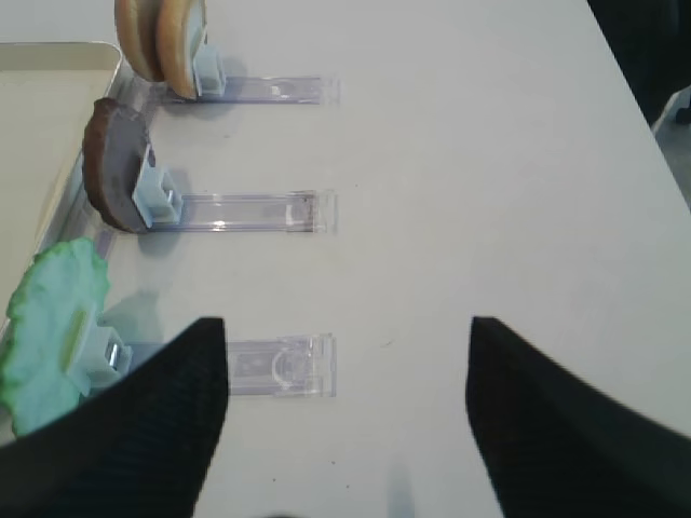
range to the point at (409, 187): 401 millimetres
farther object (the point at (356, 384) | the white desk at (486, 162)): the white desk at (486, 162)
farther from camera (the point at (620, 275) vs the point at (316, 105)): the point at (316, 105)
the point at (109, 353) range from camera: 277 millimetres
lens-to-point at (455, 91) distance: 474 millimetres
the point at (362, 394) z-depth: 301 millimetres
